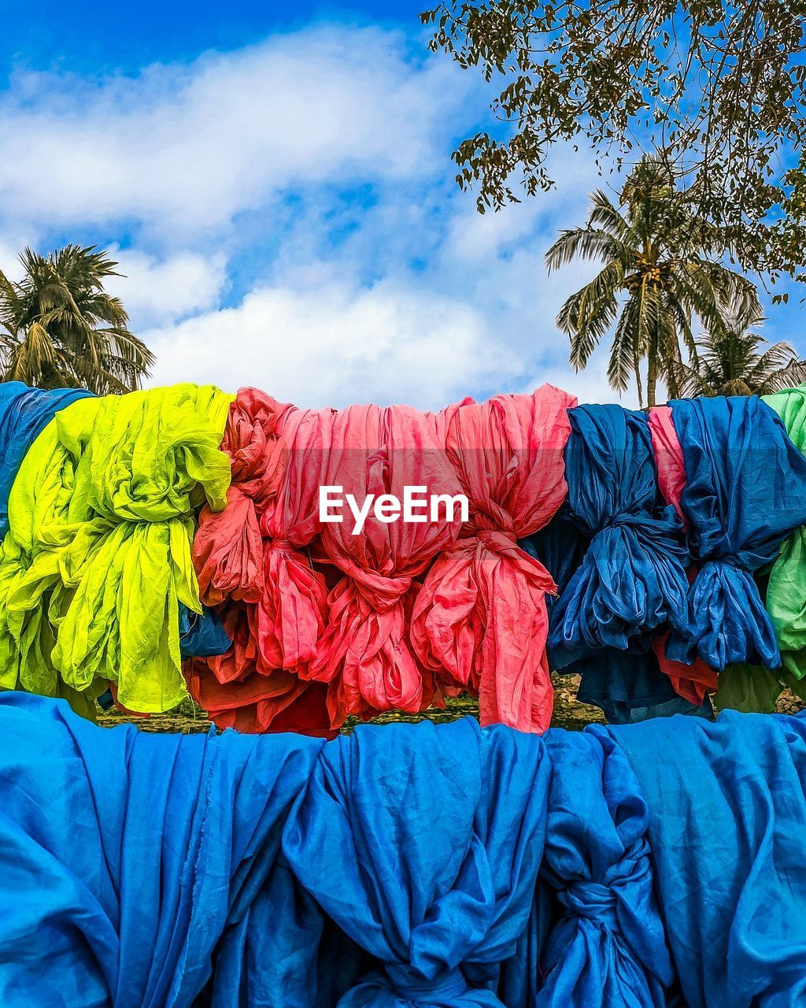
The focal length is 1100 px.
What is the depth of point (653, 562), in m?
3.051
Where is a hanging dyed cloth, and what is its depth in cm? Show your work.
Position in the image: (489, 561)
Edge pixels: (484, 720), (514, 397)
Apparent size = √((514 - 484)² + (720 - 397)²) = 324 px
Real size ≈ 90.9 cm
Depth = focal length · real size / apparent size = 1100 · 90.9 / 324 = 308.6 cm
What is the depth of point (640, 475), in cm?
314.2
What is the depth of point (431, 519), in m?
3.053
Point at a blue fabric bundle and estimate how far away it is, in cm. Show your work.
Position in the image: (614, 568)
Edge pixels: (604, 409), (622, 720)
Apparent size = √((622 - 604)² + (720 - 409)²) = 312 px
Real size ≈ 88.2 cm
Depth = focal length · real size / apparent size = 1100 · 88.2 / 312 = 311.0 cm
